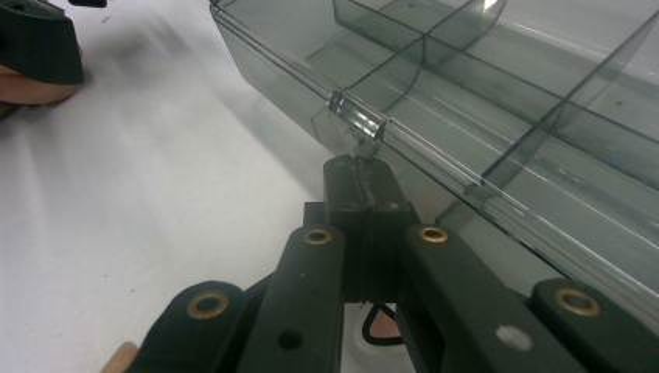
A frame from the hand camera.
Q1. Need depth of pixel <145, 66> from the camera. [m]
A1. 0.209 m

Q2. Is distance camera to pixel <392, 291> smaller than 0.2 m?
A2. Yep

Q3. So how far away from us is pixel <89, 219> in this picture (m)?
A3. 0.149 m

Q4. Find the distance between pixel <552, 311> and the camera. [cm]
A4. 5.4 cm

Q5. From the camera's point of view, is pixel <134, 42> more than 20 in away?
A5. Nope

